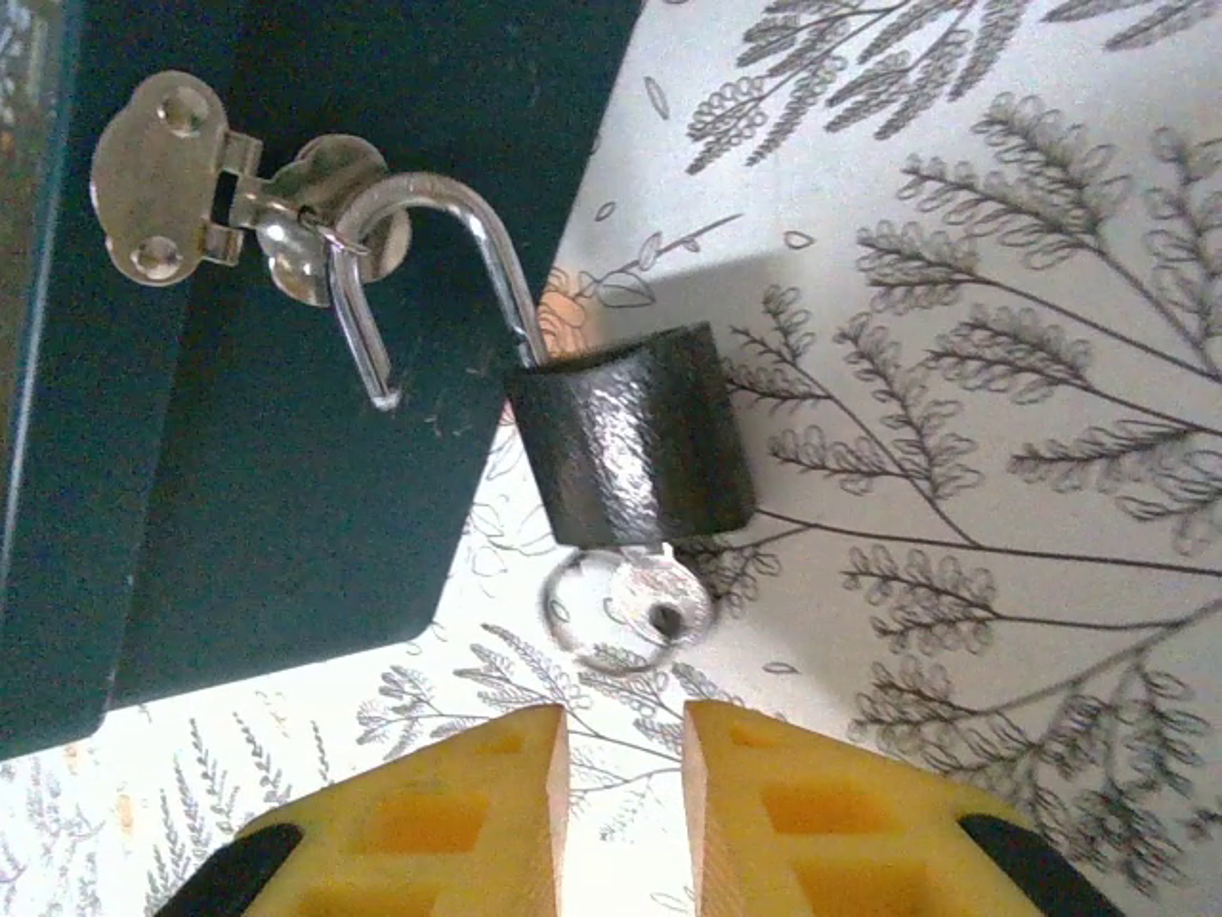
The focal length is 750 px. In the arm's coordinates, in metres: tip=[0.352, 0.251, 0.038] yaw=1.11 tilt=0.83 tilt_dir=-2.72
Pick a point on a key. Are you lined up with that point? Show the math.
Key: at (640, 608)
Going straight down, the gripper lands at: (727, 700)
Offset right in the image ≈ -0.015 m
Offset up in the image ≈ 0.013 m
Image right, in the arm's axes = (cos(yaw), sin(yaw)) = (cos(1.11), sin(1.11)) = (0.445, 0.896)
Image up, in the arm's axes = (-sin(yaw), cos(yaw)) = (-0.896, 0.445)
Move = offset right × image right + offset up × image up = -0.015 × (0.445, 0.896) + 0.013 × (-0.896, 0.445) = (-0.018, -0.008) m
Target = tip + move = (0.352, 0.251) + (-0.018, -0.008) = (0.334, 0.243) m
Distance to move = √((-0.018)² + (-0.008)²) = 0.01970 m
Lined up (within 0.02 m)? 0.01970 < 0.02, so yes
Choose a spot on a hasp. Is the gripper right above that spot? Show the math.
Hasp: at (182, 182)
Going straight down, the gripper lands at: (727, 700)
Offset right in the image ≈ -0.029 m
Offset up in the image ≈ 0.067 m
Image right, in the arm's axes = (cos(yaw), sin(yaw)) = (cos(1.11), sin(1.11)) = (0.445, 0.896)
Image up, in the arm's axes = (-sin(yaw), cos(yaw)) = (-0.896, 0.445)
Move = offset right × image right + offset up × image up = -0.029 × (0.445, 0.896) + 0.067 × (-0.896, 0.445) = (-0.073, 0.004) m
Target = tip + move = (0.352, 0.251) + (-0.073, 0.004) = (0.279, 0.255) m
Distance to move = √((-0.073)² + 0.004²) = 0.073 m
Lined up (within 0.02 m)? 0.073 ≥ 0.02, so no
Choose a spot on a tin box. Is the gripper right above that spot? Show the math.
Tin box: at (231, 537)
Going straight down, the gripper lands at: (727, 700)
Offset right in the image ≈ -0.056 m
Offset up in the image ≈ 0.026 m
Image right, in the arm's axes = (cos(yaw), sin(yaw)) = (cos(1.11), sin(1.11)) = (0.445, 0.896)
Image up, in the arm's axes = (-sin(yaw), cos(yaw)) = (-0.896, 0.445)
Move = offset right × image right + offset up × image up = -0.056 × (0.445, 0.896) + 0.026 × (-0.896, 0.445) = (-0.048, -0.039) m
Target = tip + move = (0.352, 0.251) + (-0.048, -0.039) = (0.304, 0.212) m
Distance to move = √((-0.048)² + (-0.039)²) = 0.062 m
Lined up (within 0.02 m)? 0.062 ≥ 0.02, so no
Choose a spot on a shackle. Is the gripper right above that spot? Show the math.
Shackle: at (430, 251)
Going straight down, the gripper lands at: (727, 700)
Offset right in the image ≈ -0.032 m
Offset up in the image ≈ 0.069 m
Image right, in the arm's axes = (cos(yaw), sin(yaw)) = (cos(1.11), sin(1.11)) = (0.445, 0.896)
Image up, in the arm's axes = (-sin(yaw), cos(yaw)) = (-0.896, 0.445)
Move = offset right × image right + offset up × image up = -0.032 × (0.445, 0.896) + 0.069 × (-0.896, 0.445) = (-0.076, 0.002) m
Target = tip + move = (0.352, 0.251) + (-0.076, 0.002) = (0.276, 0.253) m
Distance to move = √((-0.076)² + 0.002²) = 0.076 m
Lined up (within 0.02 m)? 0.076 ≥ 0.02, so no
